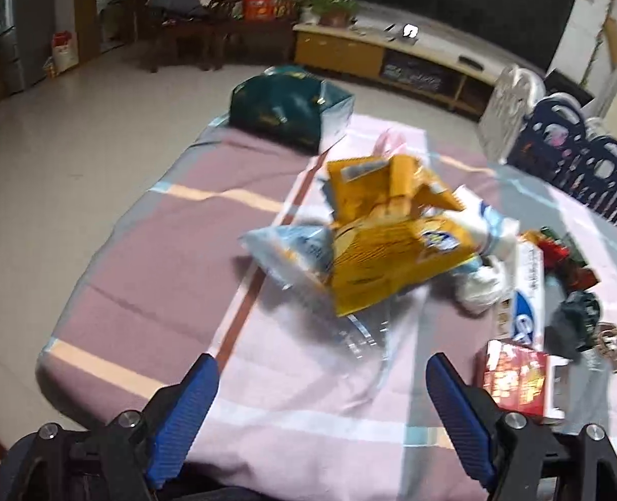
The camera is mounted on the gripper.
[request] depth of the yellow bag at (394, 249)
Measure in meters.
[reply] about 0.191 meters
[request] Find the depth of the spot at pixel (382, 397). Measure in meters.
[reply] about 0.201 meters
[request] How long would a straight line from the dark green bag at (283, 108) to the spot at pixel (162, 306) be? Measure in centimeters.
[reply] about 29.2 centimeters
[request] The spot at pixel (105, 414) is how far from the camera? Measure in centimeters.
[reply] about 17.0 centimeters
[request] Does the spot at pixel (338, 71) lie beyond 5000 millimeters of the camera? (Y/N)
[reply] N
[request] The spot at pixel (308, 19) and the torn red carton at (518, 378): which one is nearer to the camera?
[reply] the torn red carton at (518, 378)
